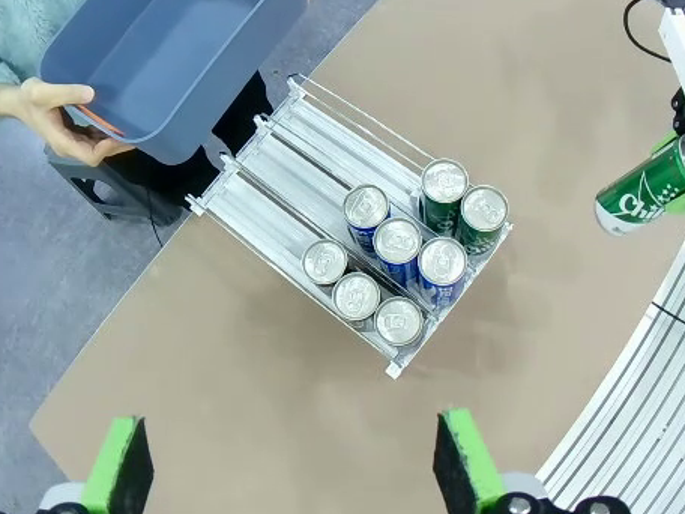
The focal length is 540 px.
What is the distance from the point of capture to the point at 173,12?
2.005 ft

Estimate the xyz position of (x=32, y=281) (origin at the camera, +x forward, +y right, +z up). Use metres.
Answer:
(1.772, -1.144, -0.094)

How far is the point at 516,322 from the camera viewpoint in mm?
668

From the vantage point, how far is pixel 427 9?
0.803 meters

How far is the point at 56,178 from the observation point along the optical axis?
187.4cm

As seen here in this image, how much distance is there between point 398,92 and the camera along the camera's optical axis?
770 mm

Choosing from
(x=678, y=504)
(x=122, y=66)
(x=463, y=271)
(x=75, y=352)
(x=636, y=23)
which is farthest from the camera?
(x=75, y=352)

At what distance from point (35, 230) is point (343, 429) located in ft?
5.510

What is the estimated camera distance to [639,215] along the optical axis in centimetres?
45.5

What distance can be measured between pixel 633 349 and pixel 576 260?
0.685ft

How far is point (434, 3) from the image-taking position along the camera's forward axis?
80.4 cm

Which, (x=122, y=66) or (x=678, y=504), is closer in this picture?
(x=122, y=66)

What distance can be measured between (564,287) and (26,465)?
181.1 centimetres

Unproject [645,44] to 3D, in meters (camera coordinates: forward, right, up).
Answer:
(0.739, 0.499, 0.340)

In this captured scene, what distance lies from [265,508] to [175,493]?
0.130 metres

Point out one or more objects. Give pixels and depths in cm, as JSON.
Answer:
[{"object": "bin", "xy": [179, 24], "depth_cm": 60.9}, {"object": "dispenser", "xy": [269, 176], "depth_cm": 76.0}]

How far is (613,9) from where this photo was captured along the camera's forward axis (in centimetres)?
76.2

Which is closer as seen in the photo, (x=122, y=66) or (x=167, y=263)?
(x=122, y=66)
